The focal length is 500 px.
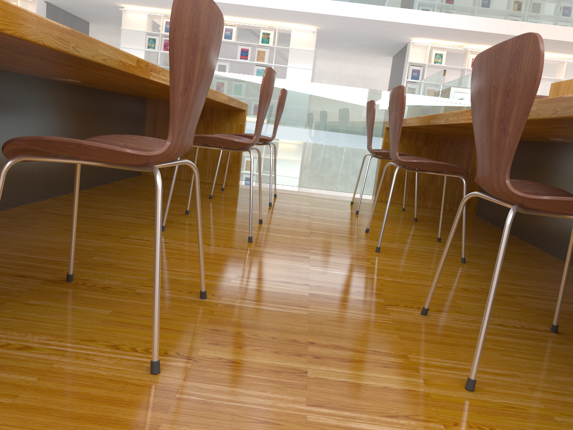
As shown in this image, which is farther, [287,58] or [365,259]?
[287,58]

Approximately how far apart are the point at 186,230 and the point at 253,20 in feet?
26.3

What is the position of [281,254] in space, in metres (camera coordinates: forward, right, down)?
(1.86, -0.02, 0.15)

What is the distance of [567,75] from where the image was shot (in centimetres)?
1096

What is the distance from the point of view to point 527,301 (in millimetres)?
1634

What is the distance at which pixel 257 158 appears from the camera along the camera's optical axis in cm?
377

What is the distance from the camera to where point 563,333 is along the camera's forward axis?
137 cm

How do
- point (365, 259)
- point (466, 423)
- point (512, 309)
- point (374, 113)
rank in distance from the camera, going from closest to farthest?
point (466, 423) → point (512, 309) → point (365, 259) → point (374, 113)

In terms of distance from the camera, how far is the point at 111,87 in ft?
7.57

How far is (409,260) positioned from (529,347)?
790 mm

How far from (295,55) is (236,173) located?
6244mm

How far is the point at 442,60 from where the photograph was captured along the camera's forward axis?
9213mm

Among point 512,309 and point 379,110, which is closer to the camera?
point 512,309

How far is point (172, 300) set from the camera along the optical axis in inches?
49.8

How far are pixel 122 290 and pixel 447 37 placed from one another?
28.5 feet

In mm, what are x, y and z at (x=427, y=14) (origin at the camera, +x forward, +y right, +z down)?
(7909, 2252, -3188)

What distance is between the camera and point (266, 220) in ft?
8.15

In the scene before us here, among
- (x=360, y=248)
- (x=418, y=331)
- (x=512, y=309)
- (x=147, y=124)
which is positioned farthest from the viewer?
(x=147, y=124)

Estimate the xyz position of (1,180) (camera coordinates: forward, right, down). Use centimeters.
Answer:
(91, -52, -6)

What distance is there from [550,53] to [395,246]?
8481mm

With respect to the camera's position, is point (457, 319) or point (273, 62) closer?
point (457, 319)

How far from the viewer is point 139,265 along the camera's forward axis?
153cm

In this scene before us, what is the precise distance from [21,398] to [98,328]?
28 centimetres
